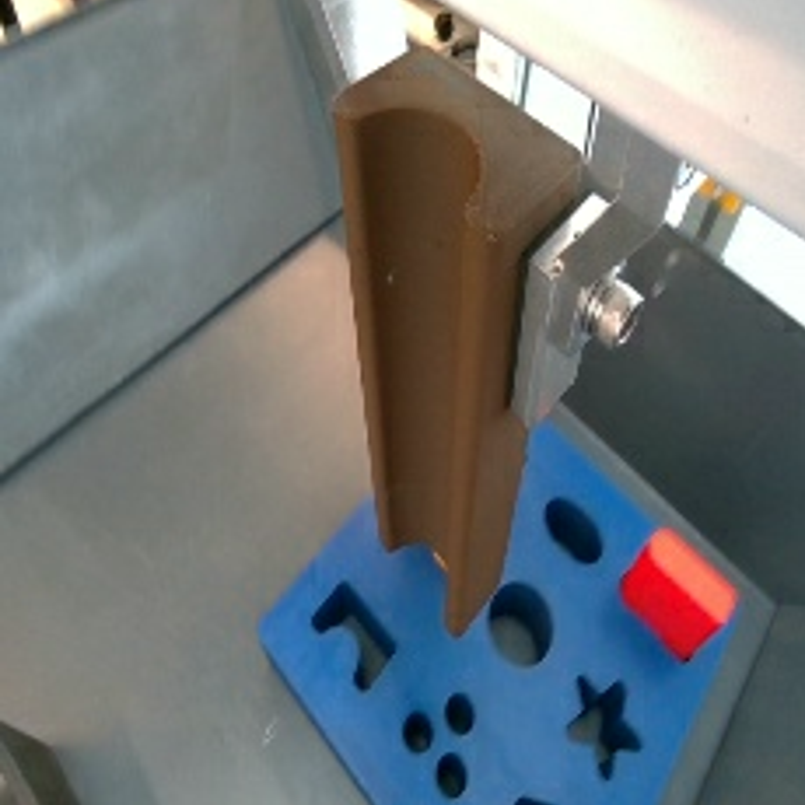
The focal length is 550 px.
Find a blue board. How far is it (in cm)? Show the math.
Pixel: (558, 722)
Opposite edges: (359, 779), (617, 598)
Size in pixels = sqrt((617 - 359)^2 + (779 - 598)^2) = 315 px
Actual size ≈ 18.5 cm
Distance = focal length * actual size / size in pixels = 550 * 18.5 / 315 = 32.3 cm
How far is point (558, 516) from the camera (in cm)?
41.0
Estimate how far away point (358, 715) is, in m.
0.323
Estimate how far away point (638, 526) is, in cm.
39.1
